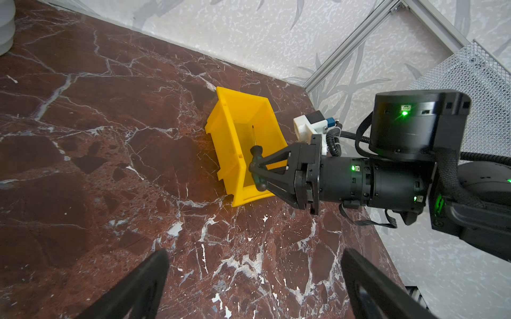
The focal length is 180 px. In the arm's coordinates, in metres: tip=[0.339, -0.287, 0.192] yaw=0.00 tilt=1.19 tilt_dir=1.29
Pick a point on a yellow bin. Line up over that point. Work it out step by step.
Yellow bin: at (229, 129)
Going straight down, the gripper lands at: (171, 281)
Offset right in the image ≈ 0.018 m
Offset up in the image ≈ 0.180 m
Image right, in the arm's axes = (cos(yaw), sin(yaw)) = (cos(0.00), sin(0.00)) = (1.000, 0.000)
Image up, in the arm's axes = (-sin(yaw), cos(yaw)) = (0.000, 1.000)
Move = offset right × image right + offset up × image up = 0.018 × (1.000, 0.000) + 0.180 × (0.000, 1.000) = (0.018, 0.180) m
Goal = tip + move = (0.339, -0.287) + (0.018, 0.180) = (0.357, -0.107) m
Distance to move = √(0.018² + 0.180²) = 0.181 m
Lined up to begin with (within 0.02 m)? 0.181 ≥ 0.02, so no
